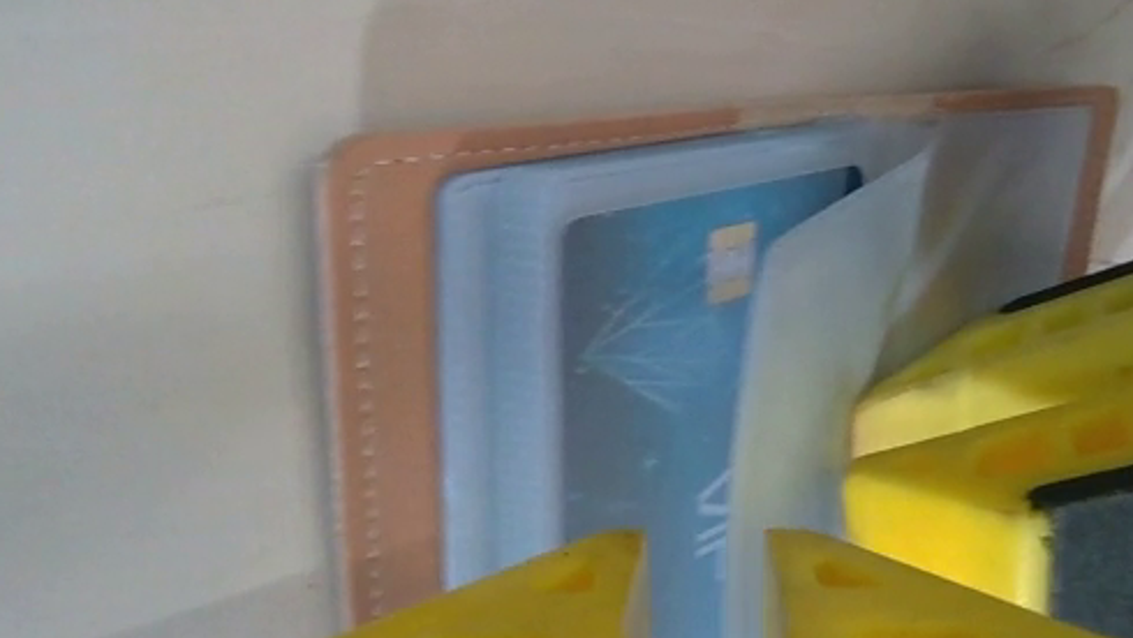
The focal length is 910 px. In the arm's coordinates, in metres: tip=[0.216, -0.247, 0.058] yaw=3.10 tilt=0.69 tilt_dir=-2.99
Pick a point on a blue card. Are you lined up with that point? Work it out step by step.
Blue card: at (643, 377)
Going straight down, the gripper lands at: (550, 450)
Error right in the picture ≈ 0.015 m
Error up in the picture ≈ 0.006 m
Picture right, in the arm's axes = (cos(yaw), sin(yaw)) = (cos(3.10), sin(3.10)) = (-0.999, 0.042)
Picture up, in the arm's axes = (-sin(yaw), cos(yaw)) = (-0.042, -0.999)
Move = error right × picture right + error up × picture up = 0.015 × (-0.999, 0.042) + 0.006 × (-0.042, -0.999) = (-0.015, -0.005) m
New position = tip + move = (0.216, -0.247) + (-0.015, -0.005) = (0.201, -0.252) m
Length of the move = √((-0.015)² + (-0.005)²) = 0.016 m
Lined up (within 0.02 m)? 0.016 < 0.02, so yes
